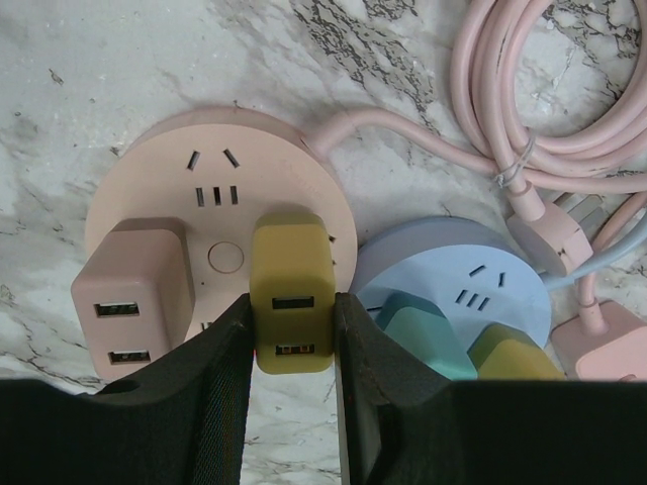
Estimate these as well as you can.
**Question:** Find the distance between pixel (314, 109) and the camera. Give it in inches. Just the number.
**Answer:** 7.2

**Question:** In terms of distance from the camera, does pixel (347, 67) exceed pixel (543, 194)?
**Answer:** no

**Question:** checking depth order, pixel (327, 77) or pixel (225, 123) nearer the camera?
**Answer:** pixel (225, 123)

**Question:** how about pixel (619, 53), is it farther than 10 in from the camera
**Answer:** no

